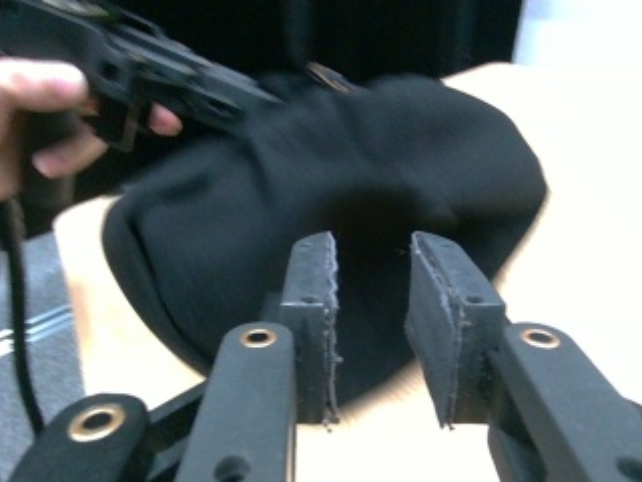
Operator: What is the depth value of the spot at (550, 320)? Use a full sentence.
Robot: Seen from the camera, the spot at (550, 320) lies at a depth of 0.252 m.
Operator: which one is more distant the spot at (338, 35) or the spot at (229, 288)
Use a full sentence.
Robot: In this photo, of the spot at (338, 35) and the spot at (229, 288), the more distant one is the spot at (338, 35).
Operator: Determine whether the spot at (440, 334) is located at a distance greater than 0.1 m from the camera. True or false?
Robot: False
